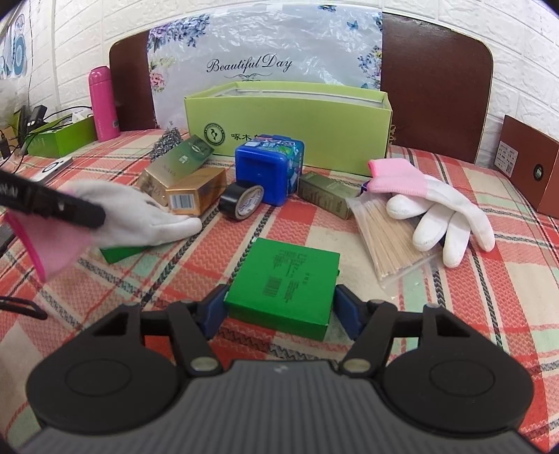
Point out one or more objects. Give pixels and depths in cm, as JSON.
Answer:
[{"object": "flat green box", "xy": [284, 279], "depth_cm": 13.4}, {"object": "open lime-green box", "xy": [314, 115], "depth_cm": 28.1}]

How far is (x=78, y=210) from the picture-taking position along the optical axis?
0.374 ft

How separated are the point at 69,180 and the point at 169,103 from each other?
0.283 m

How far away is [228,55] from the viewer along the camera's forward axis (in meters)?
0.409

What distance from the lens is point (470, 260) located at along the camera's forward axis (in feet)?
0.623

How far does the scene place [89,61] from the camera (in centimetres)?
49.4

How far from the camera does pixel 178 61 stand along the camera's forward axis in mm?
433

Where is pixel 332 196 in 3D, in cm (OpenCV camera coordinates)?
(4.9, -2.8, 24.0)

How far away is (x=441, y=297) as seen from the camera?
16.3cm

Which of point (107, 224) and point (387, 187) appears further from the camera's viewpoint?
point (387, 187)

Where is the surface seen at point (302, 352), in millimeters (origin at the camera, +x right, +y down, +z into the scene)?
(13, 71, 133)

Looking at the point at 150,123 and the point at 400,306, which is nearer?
the point at 400,306

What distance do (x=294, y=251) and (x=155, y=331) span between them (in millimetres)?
89

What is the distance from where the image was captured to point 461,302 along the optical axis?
0.154 metres

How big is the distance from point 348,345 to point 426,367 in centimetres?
9.3

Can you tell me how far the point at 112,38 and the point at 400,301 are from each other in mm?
814

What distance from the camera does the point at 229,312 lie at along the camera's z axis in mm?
132

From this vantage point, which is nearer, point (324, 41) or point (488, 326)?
point (488, 326)
